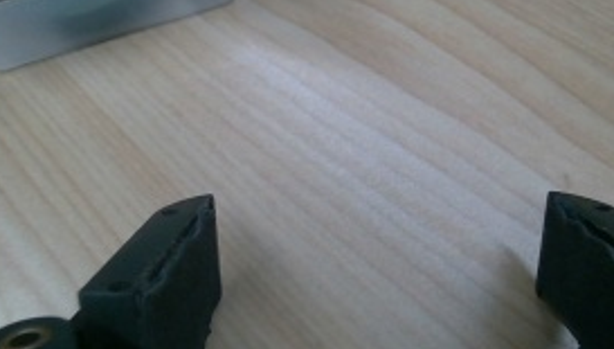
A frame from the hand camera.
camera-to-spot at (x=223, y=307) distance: 0.104 m.
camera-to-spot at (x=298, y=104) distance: 0.129 m.
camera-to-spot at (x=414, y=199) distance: 0.114 m.
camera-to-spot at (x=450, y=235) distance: 0.110 m.
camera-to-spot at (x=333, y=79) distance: 0.133 m.
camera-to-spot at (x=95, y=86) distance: 0.135 m.
